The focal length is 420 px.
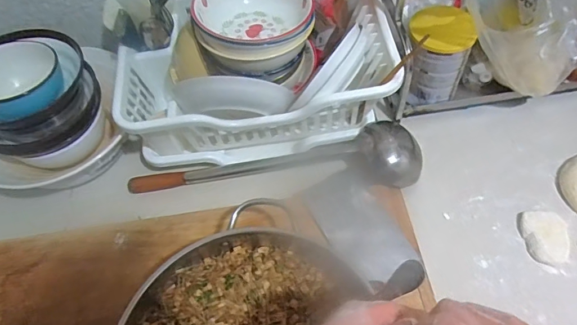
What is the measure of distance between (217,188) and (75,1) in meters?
0.41

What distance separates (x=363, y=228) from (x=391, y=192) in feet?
0.24

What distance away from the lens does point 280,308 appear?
546 mm

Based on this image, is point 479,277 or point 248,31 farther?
point 248,31

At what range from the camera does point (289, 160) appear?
2.521ft

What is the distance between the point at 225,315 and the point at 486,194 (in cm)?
45.4

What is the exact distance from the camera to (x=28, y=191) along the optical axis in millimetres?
721

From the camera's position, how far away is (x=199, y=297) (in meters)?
0.52

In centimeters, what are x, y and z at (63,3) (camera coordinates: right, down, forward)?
(-39.7, -28.1, 74.7)

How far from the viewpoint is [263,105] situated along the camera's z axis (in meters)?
0.66

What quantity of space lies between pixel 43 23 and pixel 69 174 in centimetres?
28.9

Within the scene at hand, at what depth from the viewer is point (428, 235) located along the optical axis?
0.64m

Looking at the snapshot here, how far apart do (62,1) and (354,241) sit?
25.48 inches

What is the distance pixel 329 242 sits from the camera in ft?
2.04

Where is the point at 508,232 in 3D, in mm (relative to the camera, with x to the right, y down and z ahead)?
(330, 105, 631)

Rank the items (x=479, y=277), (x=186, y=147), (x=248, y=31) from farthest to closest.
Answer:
(x=186, y=147)
(x=248, y=31)
(x=479, y=277)

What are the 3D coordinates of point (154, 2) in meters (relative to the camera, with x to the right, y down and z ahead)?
(-0.209, -0.249, 0.659)

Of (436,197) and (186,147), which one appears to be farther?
(186,147)

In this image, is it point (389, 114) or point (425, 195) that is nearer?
point (425, 195)

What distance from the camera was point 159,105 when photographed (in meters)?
0.76

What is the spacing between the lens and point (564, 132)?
0.74 meters

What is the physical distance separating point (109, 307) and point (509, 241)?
1.948ft

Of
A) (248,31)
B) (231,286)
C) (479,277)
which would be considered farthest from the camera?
(248,31)
